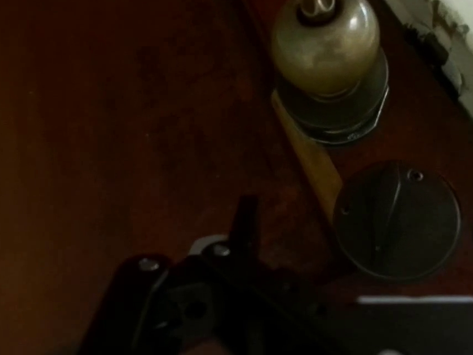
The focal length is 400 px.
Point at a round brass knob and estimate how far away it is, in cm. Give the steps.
Position in the image: (327, 28)
Endpoints: (285, 4), (365, 73)
Apparent size = sqrt((365 - 285)^2 + (73 - 4)^2) = 106 px
True size: about 5.1 cm
Distance = focal length * true size / apparent size = 400 * 5.1 / 106 = 19.2 cm
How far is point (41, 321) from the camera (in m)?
0.261
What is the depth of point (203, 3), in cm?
33.0
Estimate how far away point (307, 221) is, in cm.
24.0
